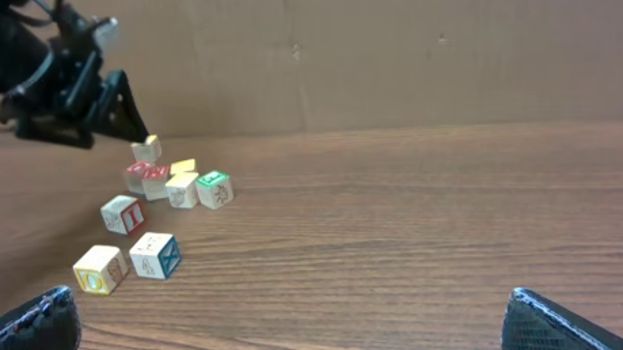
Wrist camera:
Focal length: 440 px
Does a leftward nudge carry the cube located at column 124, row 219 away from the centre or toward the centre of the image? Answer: away from the centre
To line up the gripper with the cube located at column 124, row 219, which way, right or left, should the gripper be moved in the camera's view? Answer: left
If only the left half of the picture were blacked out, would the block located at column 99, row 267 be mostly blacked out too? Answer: yes
